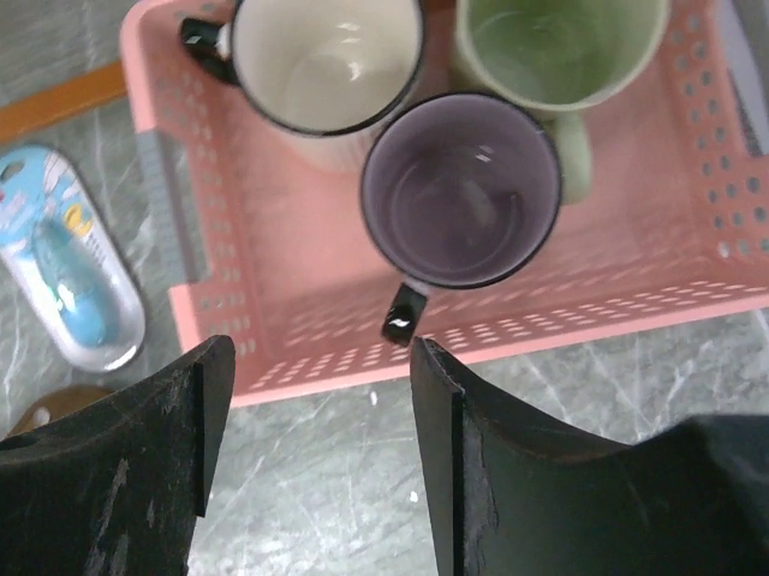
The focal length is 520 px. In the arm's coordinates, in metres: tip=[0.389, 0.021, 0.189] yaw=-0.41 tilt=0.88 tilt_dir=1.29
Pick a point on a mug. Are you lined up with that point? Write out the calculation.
Mug: at (319, 59)
Spot straight below the gripper: (376, 317)
Error right in the picture ≈ -0.023 m
Error up in the picture ≈ 0.130 m
Picture right, in the arm's axes = (cos(yaw), sin(yaw)) = (cos(-0.41), sin(-0.41)) = (0.917, -0.399)
Picture up, in the arm's axes = (-sin(yaw), cos(yaw)) = (0.399, 0.917)
Move = error right × picture right + error up × picture up = -0.023 × (0.917, -0.399) + 0.130 × (0.399, 0.917) = (0.031, 0.128) m
Target = tip + move = (0.389, 0.021) + (0.031, 0.128) = (0.420, 0.149) m
Length of the move = √(0.031² + 0.128²) = 0.132 m
Lined up (within 0.02 m)? 0.132 ≥ 0.02, so no
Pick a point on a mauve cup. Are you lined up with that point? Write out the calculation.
Mauve cup: at (460, 183)
Spot straight below the gripper: (376, 317)
Error right in the picture ≈ 0.049 m
Error up in the picture ≈ 0.079 m
Picture right, in the arm's axes = (cos(yaw), sin(yaw)) = (cos(-0.41), sin(-0.41)) = (0.917, -0.399)
Picture up, in the arm's axes = (-sin(yaw), cos(yaw)) = (0.399, 0.917)
Move = error right × picture right + error up × picture up = 0.049 × (0.917, -0.399) + 0.079 × (0.399, 0.917) = (0.076, 0.053) m
Target = tip + move = (0.389, 0.021) + (0.076, 0.053) = (0.465, 0.074) m
Length of the move = √(0.076² + 0.053²) = 0.093 m
Lined up (within 0.02 m)? 0.093 ≥ 0.02, so no
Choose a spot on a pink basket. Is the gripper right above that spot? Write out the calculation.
Pink basket: at (701, 234)
Spot straight below the gripper: (376, 317)
Error right in the picture ≈ 0.184 m
Error up in the picture ≈ 0.048 m
Picture right, in the arm's axes = (cos(yaw), sin(yaw)) = (cos(-0.41), sin(-0.41)) = (0.917, -0.399)
Picture up, in the arm's axes = (-sin(yaw), cos(yaw)) = (0.399, 0.917)
Move = error right × picture right + error up × picture up = 0.184 × (0.917, -0.399) + 0.048 × (0.399, 0.917) = (0.188, -0.029) m
Target = tip + move = (0.389, 0.021) + (0.188, -0.029) = (0.577, -0.008) m
Length of the move = √(0.188² + (-0.029)²) = 0.190 m
Lined up (within 0.02 m)? 0.190 ≥ 0.02, so no
